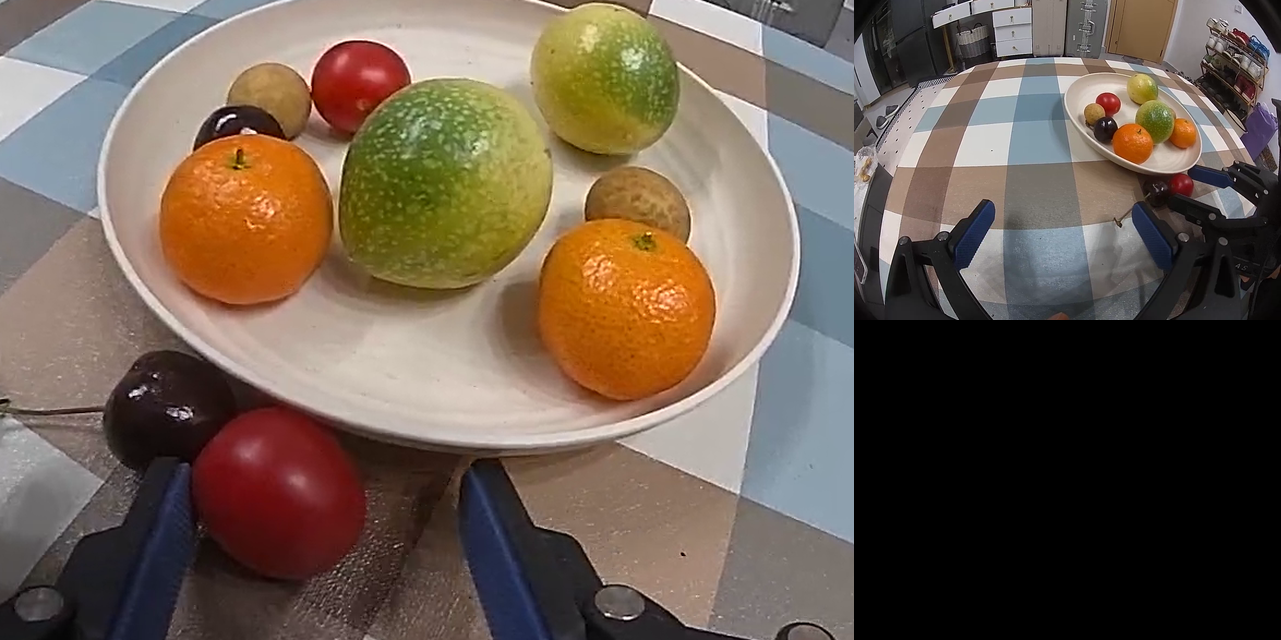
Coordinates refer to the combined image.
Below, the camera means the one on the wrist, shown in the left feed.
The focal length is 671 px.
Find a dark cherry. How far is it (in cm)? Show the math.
Pixel: (167, 406)
Edge pixels: (117, 459), (209, 362)
Apparent span = √((209 − 117)² + (459 − 362)²) = 134 px
True span ≈ 2.7 cm
Distance from the camera = focal length × true span ÷ apparent span = 671 × 2.7 ÷ 134 = 13.5 cm
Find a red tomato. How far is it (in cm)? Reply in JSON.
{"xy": [281, 490], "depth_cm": 10.6}
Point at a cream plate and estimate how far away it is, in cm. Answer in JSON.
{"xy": [748, 347], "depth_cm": 12.6}
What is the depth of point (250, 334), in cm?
15.5
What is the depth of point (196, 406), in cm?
12.5
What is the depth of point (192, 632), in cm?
11.5
